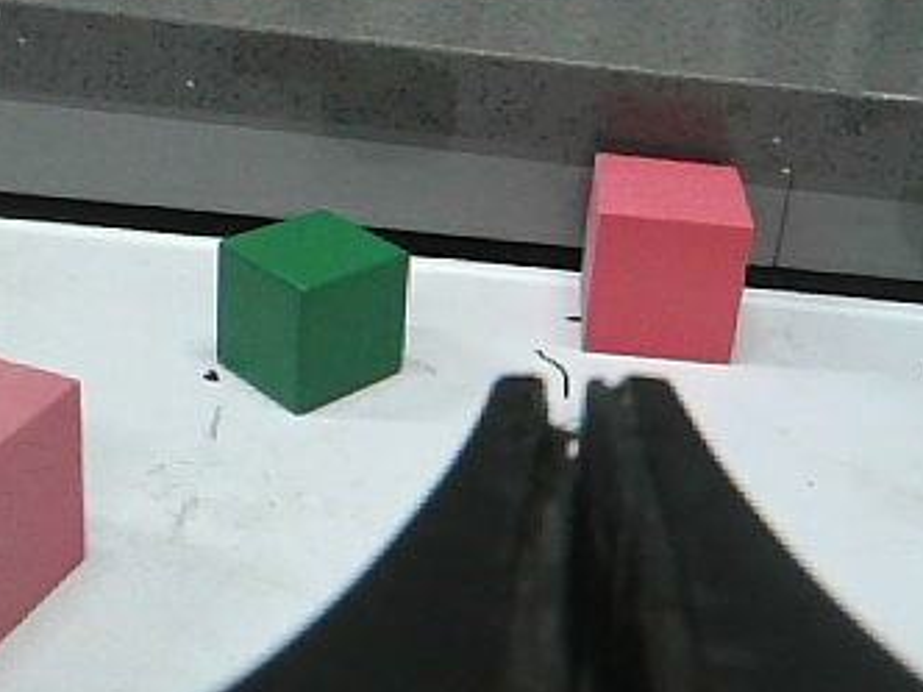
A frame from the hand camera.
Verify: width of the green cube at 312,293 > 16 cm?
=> No.
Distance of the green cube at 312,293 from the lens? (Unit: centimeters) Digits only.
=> 44.9
